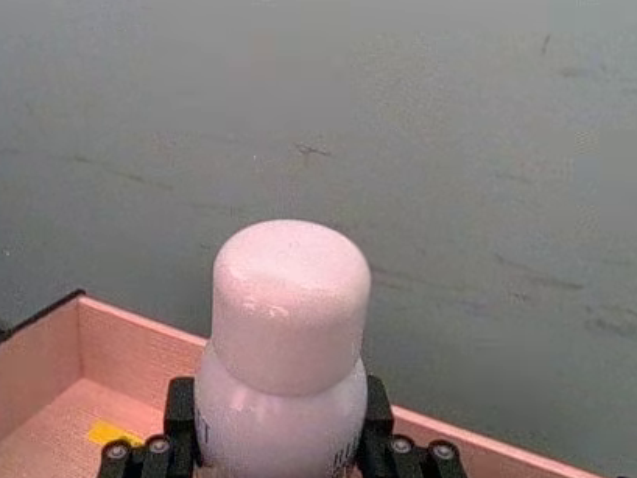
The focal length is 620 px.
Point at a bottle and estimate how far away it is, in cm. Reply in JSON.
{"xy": [279, 377], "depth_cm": 12.5}
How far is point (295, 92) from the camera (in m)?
0.326
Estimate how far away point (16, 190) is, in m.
0.481
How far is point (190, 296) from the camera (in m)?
0.416
